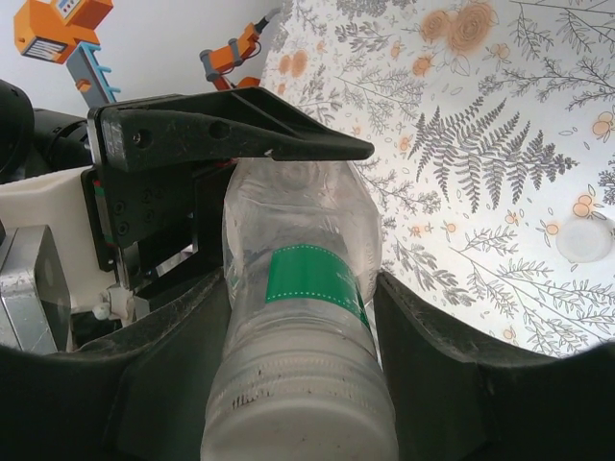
**Question:** Okay, point column 409, row 137 versus the loose cap @ column 584, row 240: which one's closer to the camera?
**Answer:** The loose cap @ column 584, row 240

**Question:** Estimate the camera's range to the ribbed white cap @ column 298, row 413. Use centimetres.
**Answer:** 8.5 centimeters

**Question:** Need the farther of point column 403, row 153 and point column 577, row 311 from the camera.
**Answer:** Point column 403, row 153

**Question:** How far would I have to move to get from the loose cap @ column 584, row 240 to the ribbed white cap @ column 298, row 413 in a straight line, in centimetres?
**Answer:** 28.5 centimeters

**Question:** Which is closer: point column 564, row 292, point column 165, row 353?
**Answer:** Point column 165, row 353

**Question:** Point column 409, row 137 from point column 165, row 353, distance, in centimetres?
**Answer:** 37.9 centimeters

**Question:** Which has the larger distance to the camera, point column 521, row 278 or point column 441, row 346?
**Answer:** Point column 521, row 278

